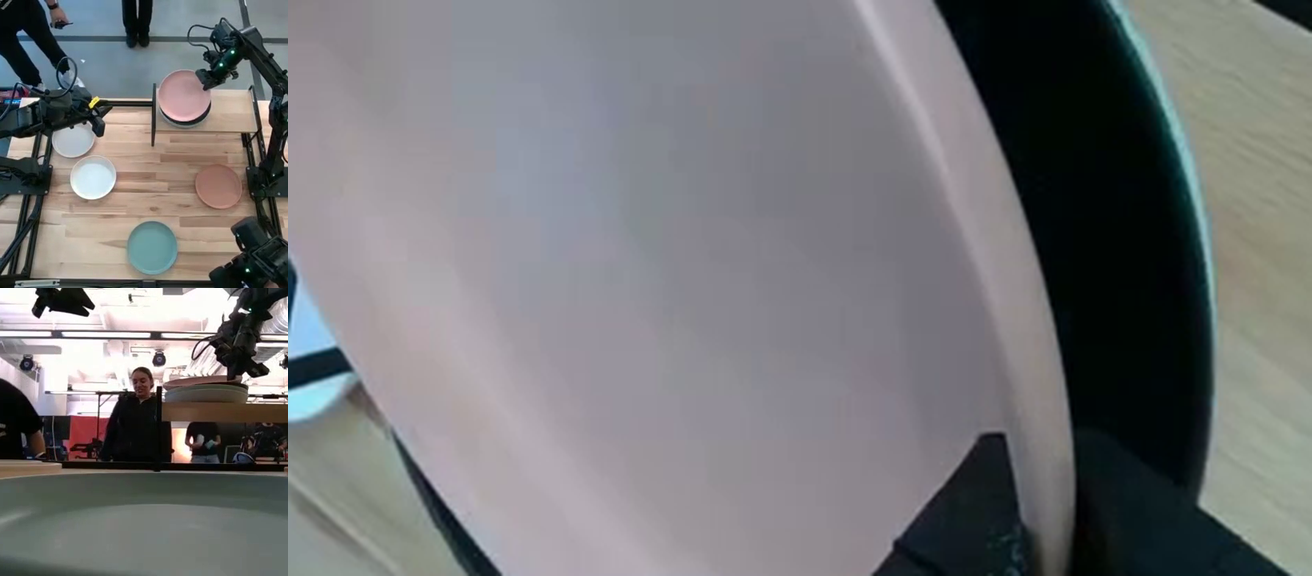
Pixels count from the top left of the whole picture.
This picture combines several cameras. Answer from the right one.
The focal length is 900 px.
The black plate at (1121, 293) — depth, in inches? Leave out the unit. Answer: 4.8
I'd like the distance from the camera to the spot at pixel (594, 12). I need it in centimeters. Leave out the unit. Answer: 14.9
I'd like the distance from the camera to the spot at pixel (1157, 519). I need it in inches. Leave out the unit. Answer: 3.0
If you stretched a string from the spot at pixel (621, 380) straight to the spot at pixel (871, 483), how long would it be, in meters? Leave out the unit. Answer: 0.069
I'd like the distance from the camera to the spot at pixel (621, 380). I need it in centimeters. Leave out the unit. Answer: 19.2
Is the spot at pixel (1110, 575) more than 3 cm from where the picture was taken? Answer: yes
